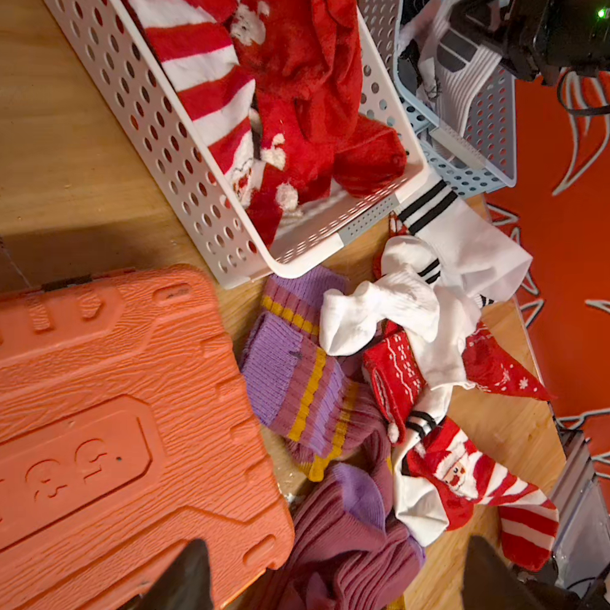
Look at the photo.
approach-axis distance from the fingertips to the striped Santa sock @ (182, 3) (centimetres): 24.3
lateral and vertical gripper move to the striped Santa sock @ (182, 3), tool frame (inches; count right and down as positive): -3.6, -5.4
